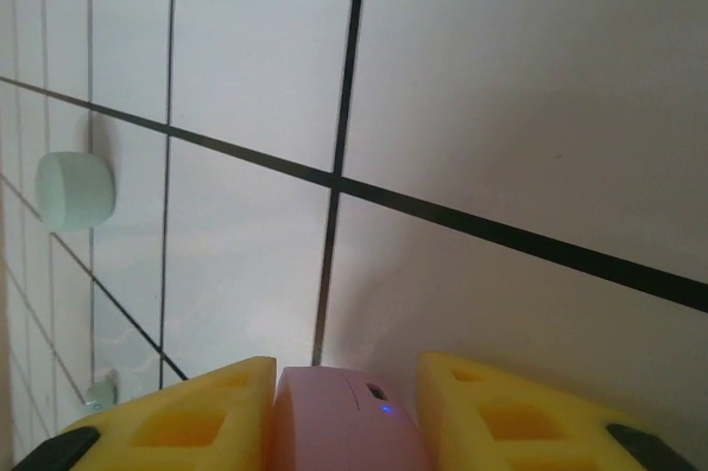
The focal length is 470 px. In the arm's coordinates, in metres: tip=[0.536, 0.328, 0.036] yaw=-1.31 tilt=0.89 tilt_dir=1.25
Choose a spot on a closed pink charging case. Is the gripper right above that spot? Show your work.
Closed pink charging case: at (342, 427)
Where the gripper would land: (349, 378)
Gap right in the image ≈ 0.010 m
Gap up in the image ≈ -0.003 m
Image right, in the arm's axes = (cos(yaw), sin(yaw)) = (cos(-1.31), sin(-1.31)) = (0.258, -0.966)
Image up, in the arm's axes = (-sin(yaw), cos(yaw)) = (0.966, 0.258)
Move = gap right × image right + gap up × image up = 0.010 × (0.258, -0.966) + (-0.003) × (0.966, 0.258) = (0.000, -0.010) m
Goal = tip + move = (0.536, 0.328) + (0.000, -0.010) = (0.536, 0.318) m
Length of the move = √(0.000² + (-0.010)²) = 0.010 m
Lined up (within 0.02 m)? 0.010 < 0.02, so yes
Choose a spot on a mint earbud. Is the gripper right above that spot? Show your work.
Mint earbud: at (100, 393)
Where the gripper would land: (349, 378)
Gap right in the image ≈ -0.218 m
Gap up in the image ≈ -0.072 m
Image right, in the arm's axes = (cos(yaw), sin(yaw)) = (cos(-1.31), sin(-1.31)) = (0.258, -0.966)
Image up, in the arm's axes = (-sin(yaw), cos(yaw)) = (0.966, 0.258)
Move = gap right × image right + gap up × image up = -0.218 × (0.258, -0.966) + (-0.072) × (0.966, 0.258) = (-0.126, 0.192) m
Goal = tip + move = (0.536, 0.328) + (-0.126, 0.192) = (0.410, 0.520) m
Length of the move = √((-0.126)² + 0.192²) = 0.230 m
Lined up (within 0.02 m)? 0.230 ≥ 0.02, so no
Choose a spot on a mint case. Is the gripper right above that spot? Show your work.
Mint case: at (74, 190)
Where the gripper would land: (349, 378)
Gap right in the image ≈ -0.181 m
Gap up in the image ≈ 0.042 m
Image right, in the arm's axes = (cos(yaw), sin(yaw)) = (cos(-1.31), sin(-1.31)) = (0.258, -0.966)
Image up, in the arm's axes = (-sin(yaw), cos(yaw)) = (0.966, 0.258)
Move = gap right × image right + gap up × image up = -0.181 × (0.258, -0.966) + 0.042 × (0.966, 0.258) = (-0.006, 0.186) m
Goal = tip + move = (0.536, 0.328) + (-0.006, 0.186) = (0.530, 0.514) m
Length of the move = √((-0.006)² + 0.186²) = 0.186 m
Lined up (within 0.02 m)? 0.186 ≥ 0.02, so no
